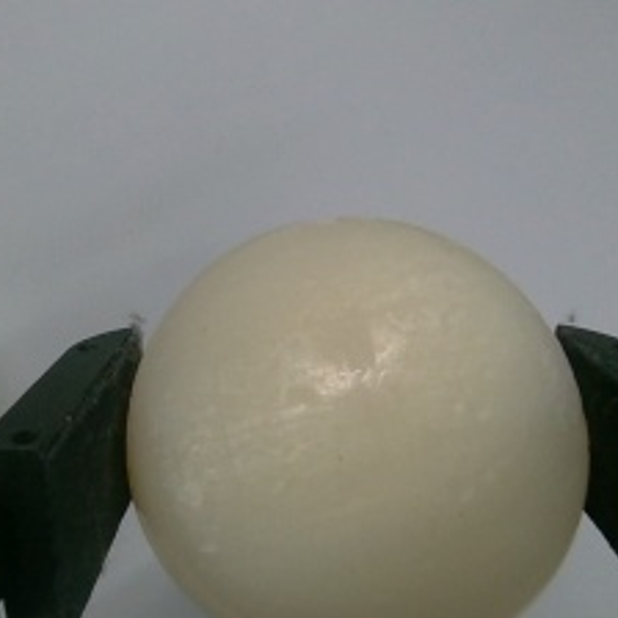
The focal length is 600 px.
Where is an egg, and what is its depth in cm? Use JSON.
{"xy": [360, 445], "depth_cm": 7.2}
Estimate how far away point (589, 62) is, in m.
0.289
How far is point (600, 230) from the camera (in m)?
0.236
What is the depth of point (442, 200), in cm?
23.6
